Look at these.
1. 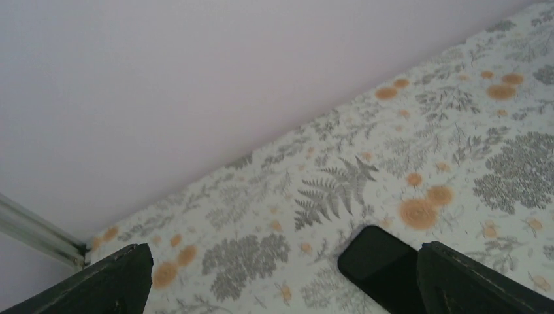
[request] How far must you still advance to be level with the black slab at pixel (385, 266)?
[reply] 0.169 metres.
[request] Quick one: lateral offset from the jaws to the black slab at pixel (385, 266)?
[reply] 0.119 metres right.
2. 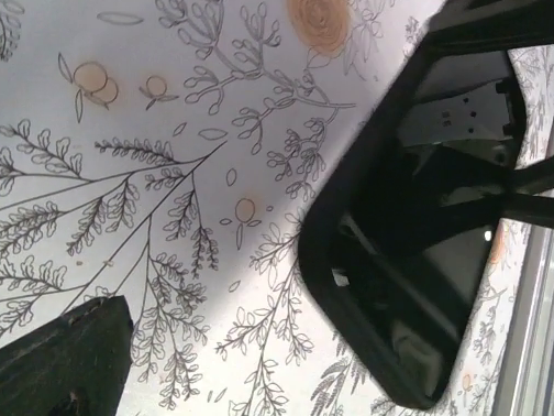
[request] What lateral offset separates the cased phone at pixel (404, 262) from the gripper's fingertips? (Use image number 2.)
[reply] 0.015 metres right.
